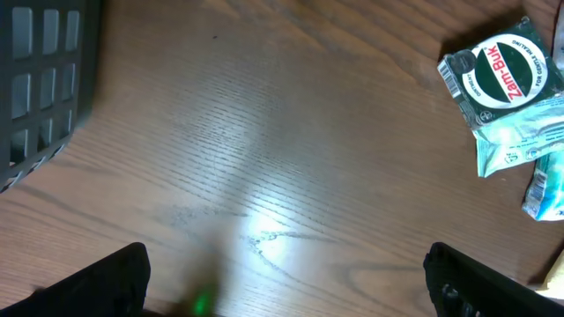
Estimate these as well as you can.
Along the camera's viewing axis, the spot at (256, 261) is 0.331 m out.
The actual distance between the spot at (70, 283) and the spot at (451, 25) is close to 0.284 m.
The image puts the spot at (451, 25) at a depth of 0.230 m.
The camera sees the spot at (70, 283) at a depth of 0.066 m.
